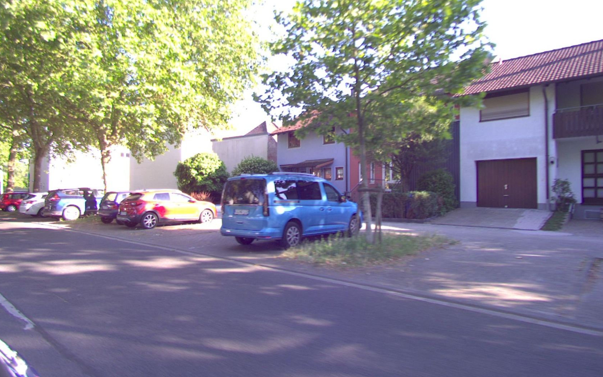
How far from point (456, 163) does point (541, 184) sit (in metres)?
3.53

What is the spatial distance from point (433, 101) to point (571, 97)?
10.5 m

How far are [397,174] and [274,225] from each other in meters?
12.5

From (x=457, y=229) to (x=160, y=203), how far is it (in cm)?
1103

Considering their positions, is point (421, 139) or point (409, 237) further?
point (421, 139)

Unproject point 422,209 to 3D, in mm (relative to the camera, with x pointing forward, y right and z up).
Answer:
(14100, 4761, -796)

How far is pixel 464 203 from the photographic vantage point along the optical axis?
16.8 metres

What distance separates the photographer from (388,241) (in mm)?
8822

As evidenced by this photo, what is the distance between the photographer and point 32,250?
9507 mm

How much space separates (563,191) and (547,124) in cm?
276

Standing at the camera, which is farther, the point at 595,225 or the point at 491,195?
the point at 491,195

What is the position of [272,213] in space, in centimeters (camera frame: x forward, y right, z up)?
(811, -66, -54)

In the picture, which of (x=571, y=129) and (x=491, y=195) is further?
(x=491, y=195)

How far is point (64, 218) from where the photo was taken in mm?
17835

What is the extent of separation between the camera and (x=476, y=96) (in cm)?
742

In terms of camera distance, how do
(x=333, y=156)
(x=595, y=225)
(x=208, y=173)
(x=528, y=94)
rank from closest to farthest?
(x=595, y=225) < (x=528, y=94) < (x=333, y=156) < (x=208, y=173)

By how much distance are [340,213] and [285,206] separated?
2.29m

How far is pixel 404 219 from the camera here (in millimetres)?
14659

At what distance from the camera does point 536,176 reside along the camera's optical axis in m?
15.2

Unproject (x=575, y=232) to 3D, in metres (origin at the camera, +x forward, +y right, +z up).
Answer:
(10.93, 8.32, -1.31)

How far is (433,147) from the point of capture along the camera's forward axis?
15.3m

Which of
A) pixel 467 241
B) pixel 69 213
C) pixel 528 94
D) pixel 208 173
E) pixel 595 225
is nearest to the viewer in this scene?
pixel 467 241

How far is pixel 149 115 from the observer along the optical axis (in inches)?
502
